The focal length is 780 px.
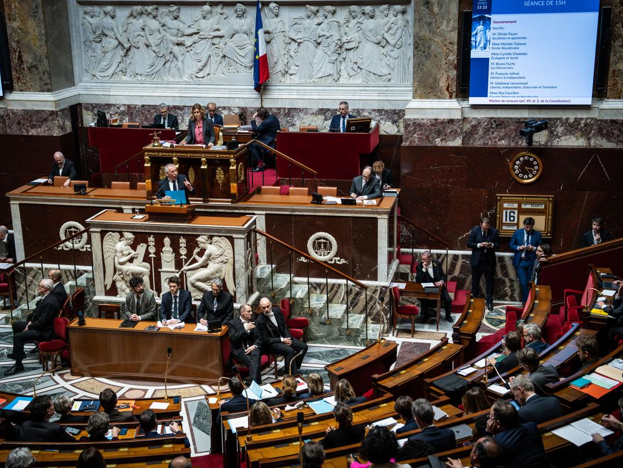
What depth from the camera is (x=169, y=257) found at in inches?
449

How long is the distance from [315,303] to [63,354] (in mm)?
3762

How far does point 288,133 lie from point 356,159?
1305 mm

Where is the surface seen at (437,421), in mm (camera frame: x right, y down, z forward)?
(1157, 1722, 7187)

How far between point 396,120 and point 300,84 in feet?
6.88

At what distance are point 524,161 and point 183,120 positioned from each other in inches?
275

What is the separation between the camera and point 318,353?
1138 cm

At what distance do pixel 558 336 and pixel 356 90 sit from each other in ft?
23.5

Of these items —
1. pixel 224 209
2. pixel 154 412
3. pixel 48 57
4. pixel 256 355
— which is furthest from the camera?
pixel 48 57

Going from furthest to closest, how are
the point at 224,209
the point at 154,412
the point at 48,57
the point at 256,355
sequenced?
1. the point at 48,57
2. the point at 224,209
3. the point at 256,355
4. the point at 154,412

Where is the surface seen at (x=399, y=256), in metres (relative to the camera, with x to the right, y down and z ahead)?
(1.52, 0.38, 13.47)

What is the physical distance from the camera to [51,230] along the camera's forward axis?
1314 centimetres

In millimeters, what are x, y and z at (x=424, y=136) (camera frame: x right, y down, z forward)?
(1954, -1686, 13458)

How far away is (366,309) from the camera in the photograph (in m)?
11.8

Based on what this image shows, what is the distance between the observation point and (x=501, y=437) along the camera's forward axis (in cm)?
593

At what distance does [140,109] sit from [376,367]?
29.9 feet

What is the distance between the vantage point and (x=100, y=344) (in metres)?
10.6

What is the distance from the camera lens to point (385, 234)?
11933 mm

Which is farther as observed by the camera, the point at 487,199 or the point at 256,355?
the point at 487,199

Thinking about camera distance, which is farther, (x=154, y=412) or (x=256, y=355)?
(x=256, y=355)

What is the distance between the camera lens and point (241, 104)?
628 inches

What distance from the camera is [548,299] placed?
10.6 m

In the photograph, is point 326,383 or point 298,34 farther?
point 298,34
